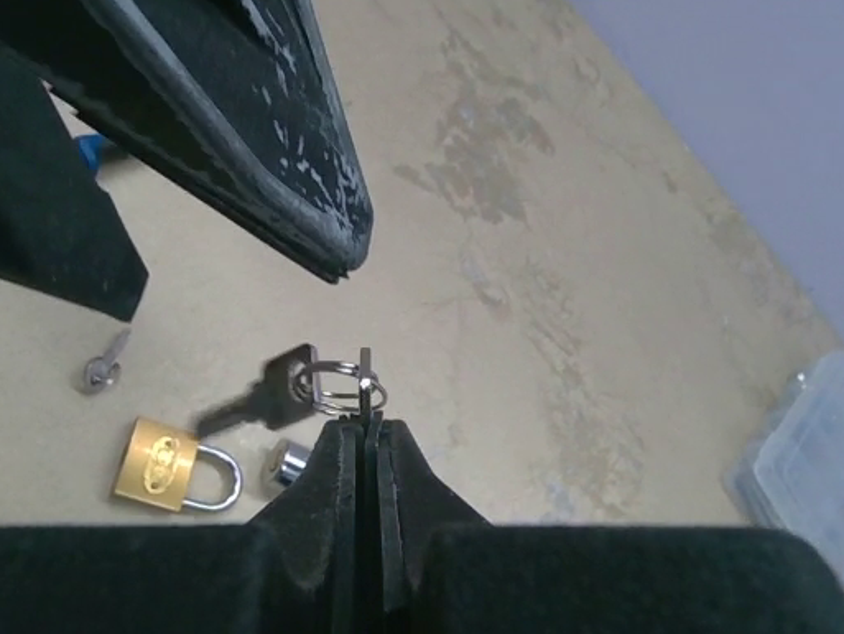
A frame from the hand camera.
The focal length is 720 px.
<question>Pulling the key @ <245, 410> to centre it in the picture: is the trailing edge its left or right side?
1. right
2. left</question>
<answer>2. left</answer>
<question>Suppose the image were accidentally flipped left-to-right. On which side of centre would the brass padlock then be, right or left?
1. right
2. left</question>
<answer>1. right</answer>
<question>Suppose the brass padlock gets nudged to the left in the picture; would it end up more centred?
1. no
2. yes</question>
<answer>1. no</answer>
